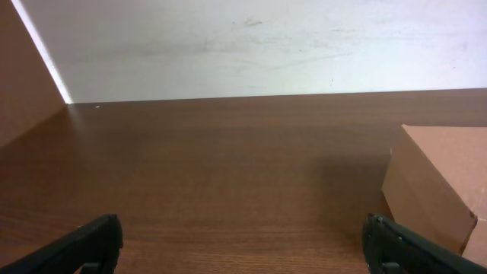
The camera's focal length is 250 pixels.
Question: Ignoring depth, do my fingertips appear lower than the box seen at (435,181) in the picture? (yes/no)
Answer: yes

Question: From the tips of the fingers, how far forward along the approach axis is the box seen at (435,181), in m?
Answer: 0.102m

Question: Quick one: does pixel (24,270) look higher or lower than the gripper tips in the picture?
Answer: lower

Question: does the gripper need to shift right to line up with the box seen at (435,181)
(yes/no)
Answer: yes

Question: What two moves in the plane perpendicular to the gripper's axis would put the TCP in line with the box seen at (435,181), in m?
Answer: right: 0.165m, down: 0.054m

